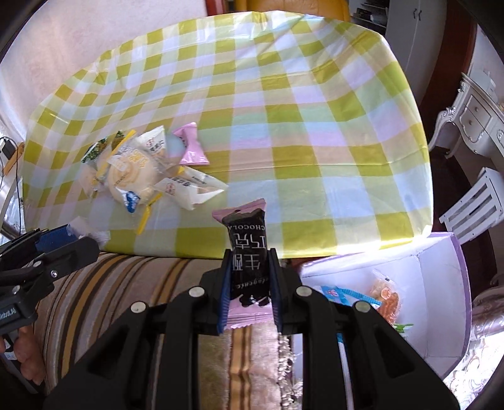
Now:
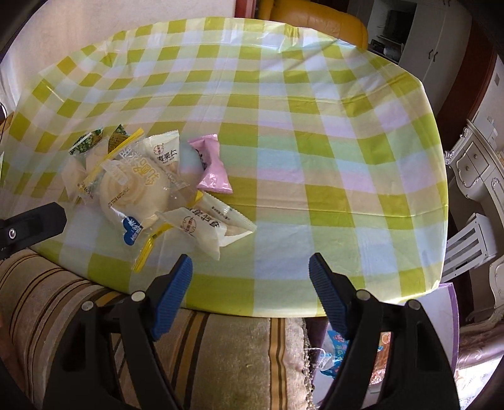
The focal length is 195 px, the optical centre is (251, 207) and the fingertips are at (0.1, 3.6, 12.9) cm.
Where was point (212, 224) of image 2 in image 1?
[184, 184]
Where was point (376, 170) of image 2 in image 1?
[347, 126]
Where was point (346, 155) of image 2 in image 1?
[315, 118]
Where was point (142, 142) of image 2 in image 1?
[136, 139]
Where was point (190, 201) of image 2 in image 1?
[173, 174]
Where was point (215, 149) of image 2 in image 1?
[192, 133]
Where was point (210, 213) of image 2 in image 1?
[190, 180]
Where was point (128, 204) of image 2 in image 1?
[128, 184]
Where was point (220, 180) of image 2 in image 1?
[198, 155]
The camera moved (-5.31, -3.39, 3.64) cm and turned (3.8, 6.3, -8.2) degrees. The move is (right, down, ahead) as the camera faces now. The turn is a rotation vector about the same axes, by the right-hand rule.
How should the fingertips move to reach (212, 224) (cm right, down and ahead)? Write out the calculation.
Same point in image 1: (184, 184)
Lens distortion: small
With the camera's turn undone = (184, 184) rotated by (-3.8, -6.3, 8.2) degrees = (163, 185)
Parallax in x = 163 - 212 = -49 px
Pixels from centre = 163 - 251 = -88 px
Depth = (focal length * move right - pixels from centre * move ahead) / parallax = (195 * (-5.31) - (-88) * 3.64) / (-49) = (-1035.45 - (-320.32)) / (-49) = -715.13 / (-49) = 14.6 cm
Right of the camera = (x - centre x) * depth / focal length = (212 - 251) * 14.6 / 195 = -2.9 cm
Down from the camera = (y - centre y) * depth / focal length = (224 - 207) * 14.6 / 195 = 1.3 cm
Offset = (right, down, depth) - fingertips = (-2.9, 1.3, 14.6) - (0.1, 3.6, 12.9) = (-3.0, -2.3, 1.7) cm
Would the fingertips close on that exact spot? no
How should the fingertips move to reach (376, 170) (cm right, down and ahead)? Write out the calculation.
Same point in image 1: (347, 126)
Lens distortion: too large to triangulate
Estimated depth ~ 25.0 cm
Right of the camera ~ 19.3 cm
Down from the camera ~ -5.7 cm
Offset = (right, down, depth) - fingertips = (19.3, -5.7, 25.0) - (0.1, 3.6, 12.9) = (19.2, -9.3, 12.1) cm
Would the fingertips close on that exact spot? no
